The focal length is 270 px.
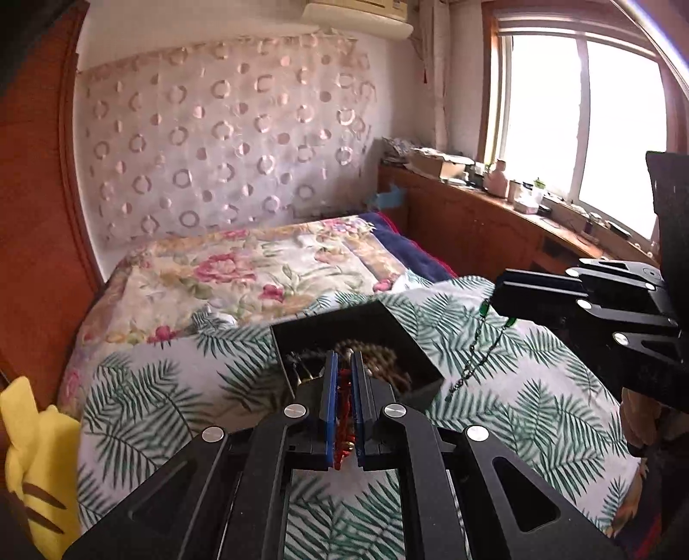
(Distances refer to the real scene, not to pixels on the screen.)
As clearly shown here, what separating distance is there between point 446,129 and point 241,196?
171.4cm

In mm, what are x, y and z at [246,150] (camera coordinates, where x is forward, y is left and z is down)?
(1619, 697, -1024)

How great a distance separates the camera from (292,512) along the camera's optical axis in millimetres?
157

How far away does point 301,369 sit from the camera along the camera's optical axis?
26.9 cm

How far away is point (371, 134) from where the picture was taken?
190.0 cm

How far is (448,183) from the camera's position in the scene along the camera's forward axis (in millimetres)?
1518

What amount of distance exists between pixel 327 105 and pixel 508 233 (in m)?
1.544

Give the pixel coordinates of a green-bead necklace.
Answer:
[484,309]

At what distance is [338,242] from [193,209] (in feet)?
4.061

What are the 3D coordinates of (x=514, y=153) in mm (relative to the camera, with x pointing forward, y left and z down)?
(1440, -1251, -1022)

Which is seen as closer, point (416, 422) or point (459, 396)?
point (416, 422)

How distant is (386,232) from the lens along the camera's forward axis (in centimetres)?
133.7

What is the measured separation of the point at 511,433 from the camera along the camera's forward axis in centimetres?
21.3

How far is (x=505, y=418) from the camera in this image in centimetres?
22.8

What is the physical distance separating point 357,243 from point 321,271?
1.005 feet

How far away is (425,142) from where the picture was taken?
1.881 metres

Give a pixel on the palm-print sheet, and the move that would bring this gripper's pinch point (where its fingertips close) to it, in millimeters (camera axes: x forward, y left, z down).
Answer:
(181, 388), offset (114, 183, 72)

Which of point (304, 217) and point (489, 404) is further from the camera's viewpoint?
point (304, 217)
